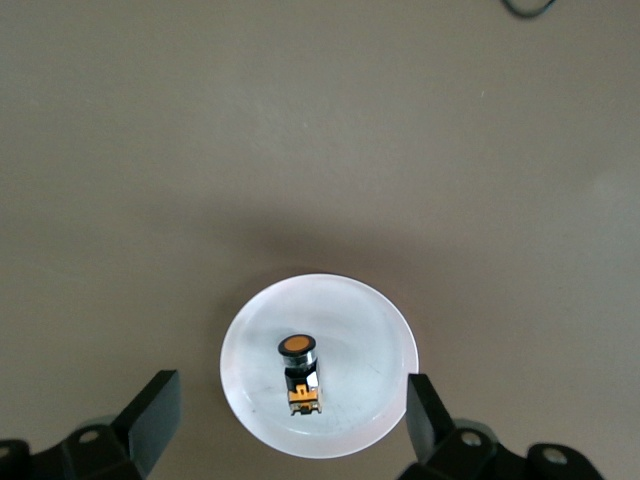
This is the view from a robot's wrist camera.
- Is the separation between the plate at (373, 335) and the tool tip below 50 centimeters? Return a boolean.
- true
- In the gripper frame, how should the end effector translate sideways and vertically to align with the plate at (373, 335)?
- right 6.1 centimeters and down 5.3 centimeters
